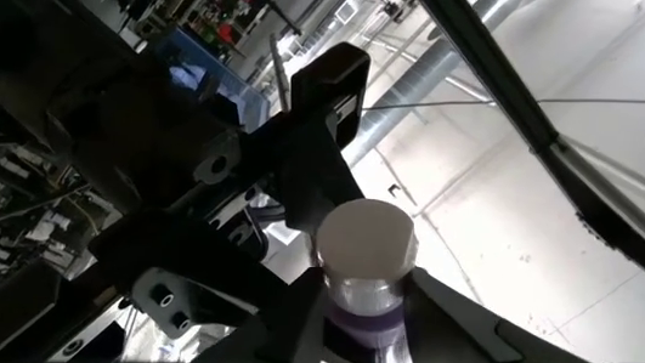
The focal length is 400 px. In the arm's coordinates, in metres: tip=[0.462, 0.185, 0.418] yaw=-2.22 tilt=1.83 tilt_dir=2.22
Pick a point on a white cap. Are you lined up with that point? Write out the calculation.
White cap: at (366, 243)
Spot straight below the gripper: (365, 283)
Offset right in the picture ≈ 0.010 m
Offset up in the picture ≈ -0.003 m
Picture right, in the arm's axes = (cos(yaw), sin(yaw)) = (cos(-2.22), sin(-2.22)) = (-0.605, -0.797)
Picture up, in the arm's axes = (-sin(yaw), cos(yaw)) = (0.797, -0.605)
Move = offset right × picture right + offset up × picture up = 0.010 × (-0.605, -0.797) + (-0.003) × (0.797, -0.605) = (-0.008, -0.006) m
Goal = tip + move = (0.462, 0.185) + (-0.008, -0.006) = (0.454, 0.179) m
Length of the move = √((-0.008)² + (-0.006)²) = 0.010 m
Lined up (within 0.02 m)? 0.010 < 0.02, so yes
